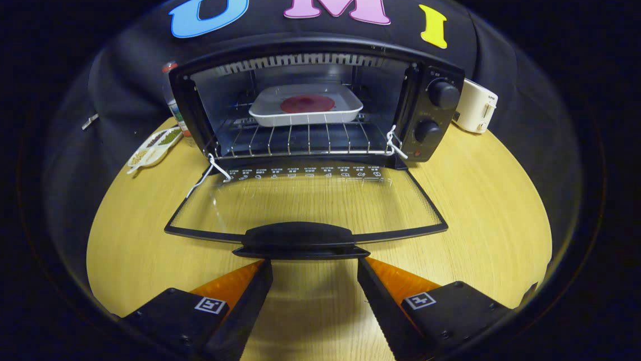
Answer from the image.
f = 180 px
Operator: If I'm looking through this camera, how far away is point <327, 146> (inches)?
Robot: 8.5
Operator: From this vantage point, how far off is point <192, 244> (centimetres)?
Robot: 15.1
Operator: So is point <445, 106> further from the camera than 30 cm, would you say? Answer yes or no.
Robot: no
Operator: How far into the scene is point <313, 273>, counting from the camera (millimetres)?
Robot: 143
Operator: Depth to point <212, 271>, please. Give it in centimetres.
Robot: 13.3
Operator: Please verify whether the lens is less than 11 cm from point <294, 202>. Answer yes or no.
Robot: no
